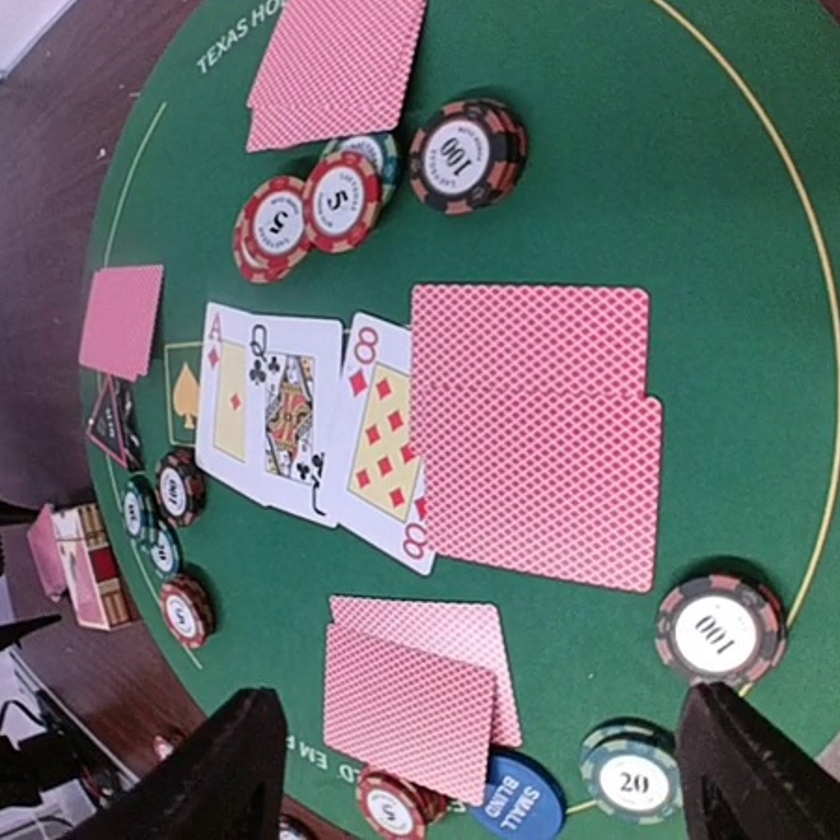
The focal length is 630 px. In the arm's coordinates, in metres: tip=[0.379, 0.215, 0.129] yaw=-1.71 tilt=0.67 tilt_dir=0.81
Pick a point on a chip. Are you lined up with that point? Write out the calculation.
Chip: at (721, 633)
Where the gripper would land if lowered vertically: (677, 548)
Gap right in the picture ≈ 0.018 m
Gap up in the picture ≈ -0.025 m
Picture right, in the arm's axes = (cos(yaw), sin(yaw)) = (cos(-1.71), sin(-1.71)) = (-0.139, -0.990)
Picture up, in the arm's axes = (-sin(yaw), cos(yaw)) = (0.990, -0.139)
Move = gap right × picture right + gap up × picture up = 0.018 × (-0.139, -0.990) + (-0.025) × (0.990, -0.139) = (-0.027, -0.014) m
New position = tip + move = (0.379, 0.215) + (-0.027, -0.014) = (0.352, 0.201) m
Distance to move = √((-0.027)² + (-0.014)²) = 0.030 m
Lined up (within 0.02 m)? 0.030 ≥ 0.02, so no
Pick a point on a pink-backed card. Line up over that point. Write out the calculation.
Pink-backed card: at (407, 710)
Where the gripper would land if lowered vertically: (677, 548)
Gap right in the picture ≈ -0.105 m
Gap up in the picture ≈ -0.085 m
Picture right, in the arm's axes = (cos(yaw), sin(yaw)) = (cos(-1.71), sin(-1.71)) = (-0.139, -0.990)
Picture up, in the arm's axes = (-sin(yaw), cos(yaw)) = (0.990, -0.139)
Move = gap right × picture right + gap up × picture up = -0.105 × (-0.139, -0.990) + (-0.085) × (0.990, -0.139) = (-0.070, 0.116) m
New position = tip + move = (0.379, 0.215) + (-0.070, 0.116) = (0.309, 0.331) m
Distance to move = √((-0.070)² + 0.116²) = 0.135 m
Lined up to begin with (within 0.02 m)? 0.135 ≥ 0.02, so no
